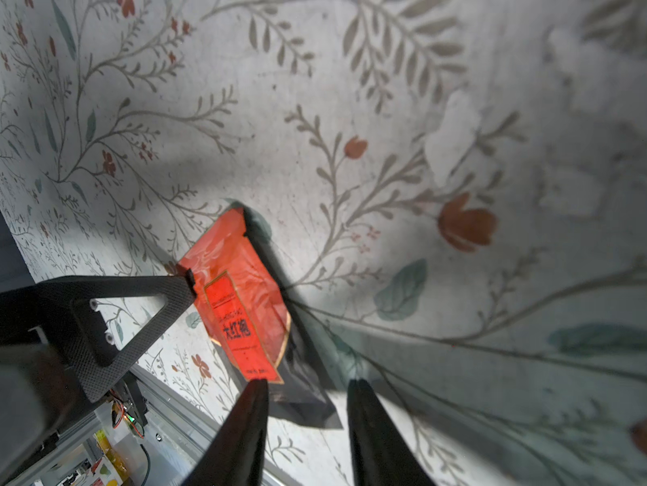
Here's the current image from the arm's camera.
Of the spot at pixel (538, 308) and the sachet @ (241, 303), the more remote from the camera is the sachet @ (241, 303).
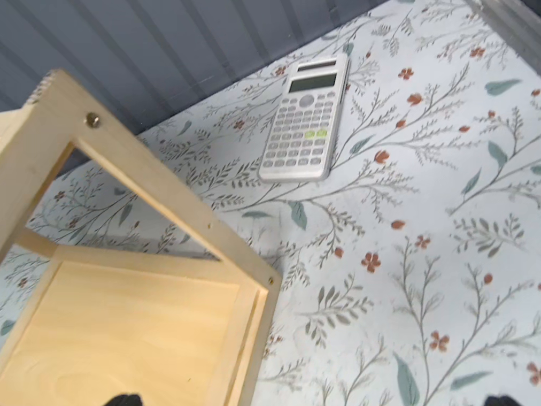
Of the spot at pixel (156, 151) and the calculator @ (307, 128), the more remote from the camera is the spot at pixel (156, 151).
